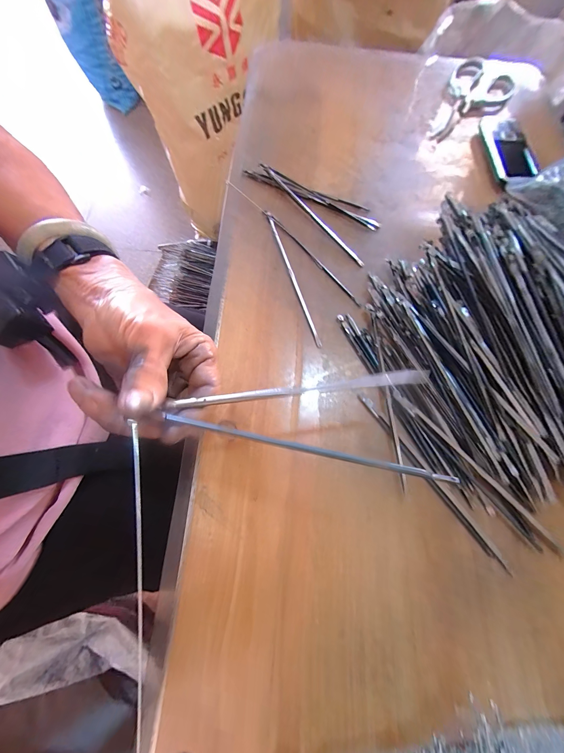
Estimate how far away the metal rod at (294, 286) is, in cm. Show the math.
Edges: (267, 212), (320, 349)
True span ≈ 16.5 cm
Apparent span = √((320 − 267)² + (349 − 212)²) = 147 px
Focal length ≈ 260 px
Distance = focal length × true span / apparent span = 260 × 16.5 / 147 = 29.2 cm
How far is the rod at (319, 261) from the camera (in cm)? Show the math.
Edges: (266, 212), (361, 306)
True span ≈ 15.5 cm
Apparent span = √((361 − 266)² + (306 − 212)²) = 134 px
Distance = focal length × true span / apparent span = 260 × 15.5 / 134 = 30.1 cm
